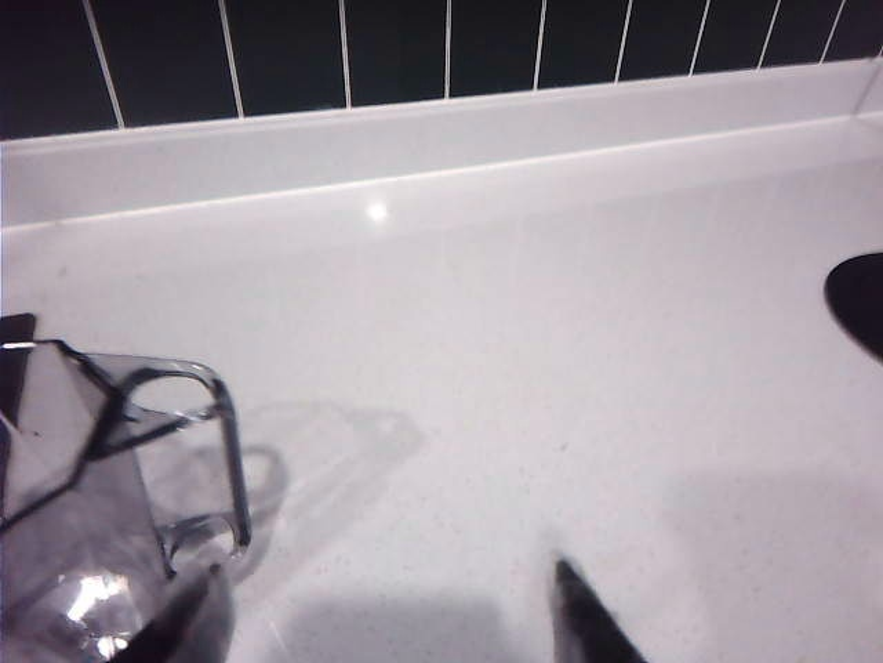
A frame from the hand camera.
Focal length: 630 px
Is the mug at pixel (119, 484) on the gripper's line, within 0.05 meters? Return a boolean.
false

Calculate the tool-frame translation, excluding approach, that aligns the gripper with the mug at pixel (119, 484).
left: 0.095 meters; down: 0.061 meters

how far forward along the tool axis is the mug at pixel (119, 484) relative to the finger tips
0.077 meters

